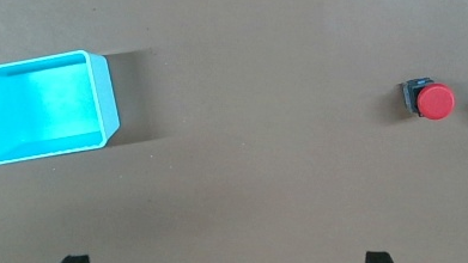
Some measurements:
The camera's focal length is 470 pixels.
In three-dimensional space, how far apart are the red button located at (436, 101) and the blue bin located at (47, 106)?

approx. 458 mm

Can you estimate how wide the red button actually is?

approx. 38 mm

nearer the camera? the red button or the blue bin

the red button

